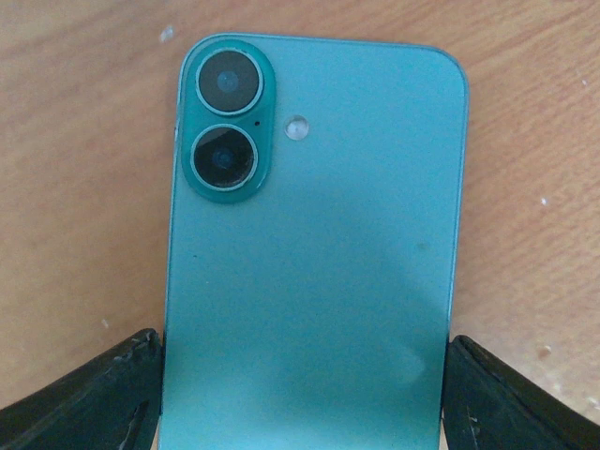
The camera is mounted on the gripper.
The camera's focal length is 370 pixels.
1. Depth of the table located at x=84, y=141 from the viewer (cm)? Leave out the unit.
9.8
2. Give the depth of the teal phone located at x=314, y=234 relative to the camera. (Unit: cm) Leave out the unit.
9.0
3. distance camera pixel x=41, y=212
(Unit: cm) Leave out the unit.
9.8
4. i need the depth for pixel x=440, y=79
(Unit: cm) Leave out the unit.
9.1
5. Could you estimate how far pixel x=180, y=168 is from the camera (cm)? Leave out the unit.
9.0
6. what is distance of pixel x=214, y=326 to the camera
(Unit: cm) Leave out the unit.
9.1
7. Along the viewing direction, how far away is pixel x=49, y=155 (cm)? Leave out the unit.
9.8
